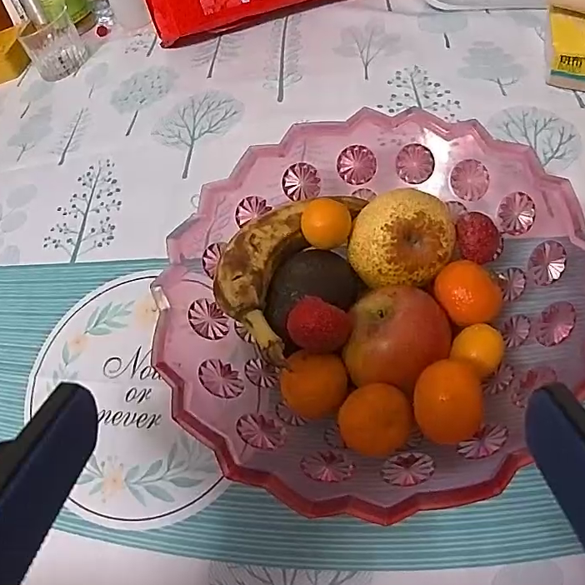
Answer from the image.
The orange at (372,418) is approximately four centimetres in width.
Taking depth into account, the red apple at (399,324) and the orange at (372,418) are six centimetres apart.
